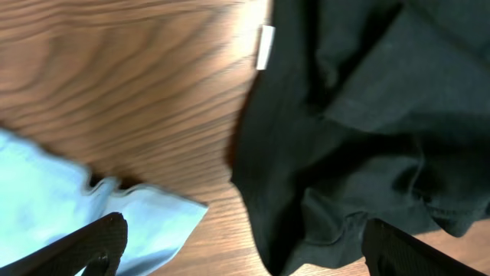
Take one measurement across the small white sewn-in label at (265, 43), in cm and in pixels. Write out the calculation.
Real size ≈ 2.6 cm
Endpoints: (261, 69), (268, 25)
Size in the image = √((268 - 261)² + (69 - 25)²) = 45 px
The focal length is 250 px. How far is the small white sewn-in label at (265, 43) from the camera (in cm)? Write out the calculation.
Distance from the camera = focal length × real size / size in the image = 250 × 2.6 / 45 = 14.4 cm
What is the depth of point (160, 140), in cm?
17.5
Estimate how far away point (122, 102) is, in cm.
16.1
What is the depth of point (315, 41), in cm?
14.8
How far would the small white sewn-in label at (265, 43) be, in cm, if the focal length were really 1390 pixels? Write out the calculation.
Distance from the camera = focal length × real size / size in the image = 1390 × 2.6 / 45 = 80.3 cm
